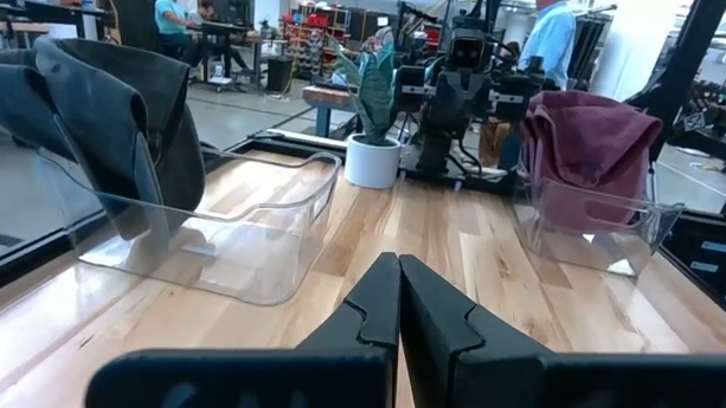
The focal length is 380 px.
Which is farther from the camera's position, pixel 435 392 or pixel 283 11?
pixel 283 11

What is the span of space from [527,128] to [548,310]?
12.96 inches

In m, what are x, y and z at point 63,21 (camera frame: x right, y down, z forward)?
(-2.563, -1.559, 3.307)

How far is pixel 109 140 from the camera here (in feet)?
1.141

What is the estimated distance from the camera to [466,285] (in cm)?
39.0

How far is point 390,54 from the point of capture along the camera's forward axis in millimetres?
584

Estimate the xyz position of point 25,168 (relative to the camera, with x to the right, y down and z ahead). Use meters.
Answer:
(-1.923, -0.202, 2.198)

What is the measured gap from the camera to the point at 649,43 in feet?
9.956

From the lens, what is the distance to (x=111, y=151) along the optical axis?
35.2 cm

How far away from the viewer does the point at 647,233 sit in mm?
476

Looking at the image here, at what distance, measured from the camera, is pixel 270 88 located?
14.212 feet

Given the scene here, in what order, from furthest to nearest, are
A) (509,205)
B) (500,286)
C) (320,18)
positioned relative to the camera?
1. (320,18)
2. (509,205)
3. (500,286)

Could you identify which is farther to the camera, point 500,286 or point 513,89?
point 513,89

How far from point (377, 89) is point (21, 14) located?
394.5 cm

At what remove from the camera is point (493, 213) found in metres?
0.563

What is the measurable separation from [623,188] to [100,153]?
67.0 cm

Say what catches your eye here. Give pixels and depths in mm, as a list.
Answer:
- hat (107, 98): 333 mm

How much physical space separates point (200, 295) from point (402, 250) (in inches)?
8.48
